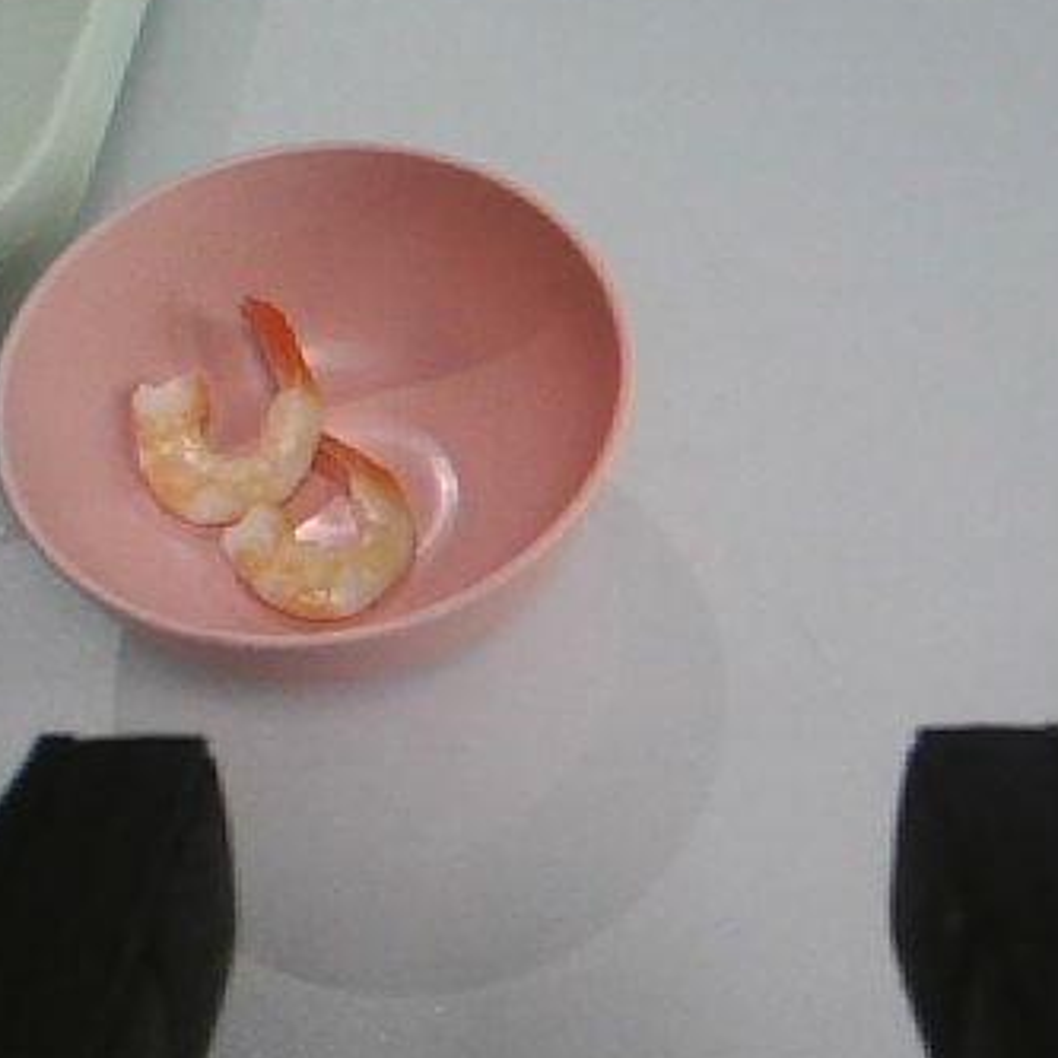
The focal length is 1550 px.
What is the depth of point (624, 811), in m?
0.334
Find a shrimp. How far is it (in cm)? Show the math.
Location: (316, 579)
Edge pixels: (265, 598), (394, 477)
Apparent size = √((394 - 265)² + (598 - 477)²) = 177 px
True size ≈ 4.4 cm
Depth = focal length · true size / apparent size = 1550 · 4.4 / 177 = 38.5 cm
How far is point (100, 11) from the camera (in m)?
0.409
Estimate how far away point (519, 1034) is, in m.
0.308
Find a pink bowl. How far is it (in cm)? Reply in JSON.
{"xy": [455, 316], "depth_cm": 38.5}
